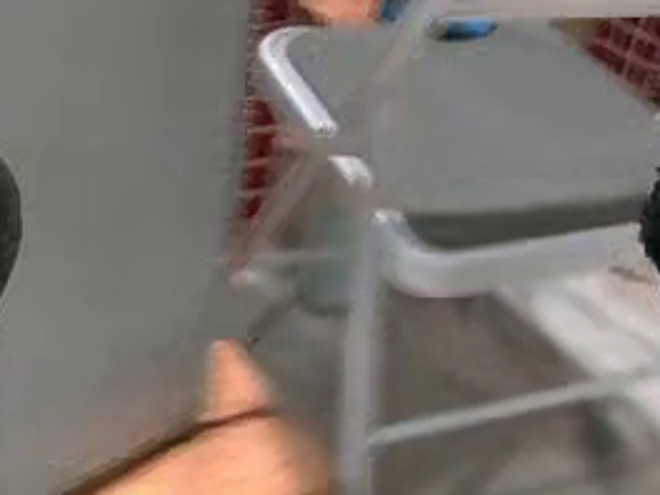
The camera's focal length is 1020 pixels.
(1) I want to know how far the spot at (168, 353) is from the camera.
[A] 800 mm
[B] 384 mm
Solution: A
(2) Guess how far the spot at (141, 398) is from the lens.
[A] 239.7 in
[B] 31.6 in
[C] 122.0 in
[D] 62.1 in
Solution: B
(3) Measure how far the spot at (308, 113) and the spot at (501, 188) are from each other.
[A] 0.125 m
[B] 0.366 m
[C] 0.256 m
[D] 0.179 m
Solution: D
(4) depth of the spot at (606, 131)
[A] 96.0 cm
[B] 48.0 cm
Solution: A
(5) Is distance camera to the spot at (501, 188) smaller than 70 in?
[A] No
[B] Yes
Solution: B
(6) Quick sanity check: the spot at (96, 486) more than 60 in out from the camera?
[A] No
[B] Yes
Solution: A
